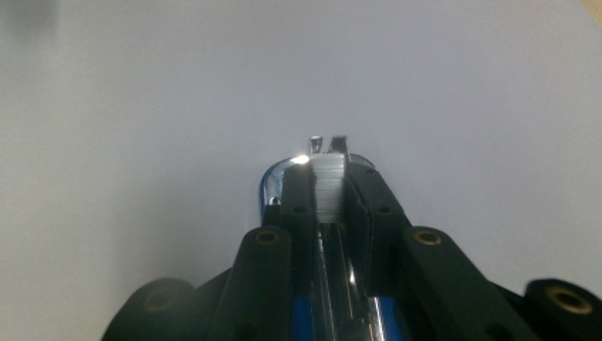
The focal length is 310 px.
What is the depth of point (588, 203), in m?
0.15
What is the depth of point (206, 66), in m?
0.18
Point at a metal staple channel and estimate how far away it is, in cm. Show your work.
Location: (327, 186)
Opposite edges: (327, 154), (327, 222)
Apparent size = 222 - 154 = 68 px
Physical size ≈ 2.1 cm
Distance from the camera = focal length * physical size / apparent size = 310 * 2.1 / 68 = 9.6 cm
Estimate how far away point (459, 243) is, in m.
0.14
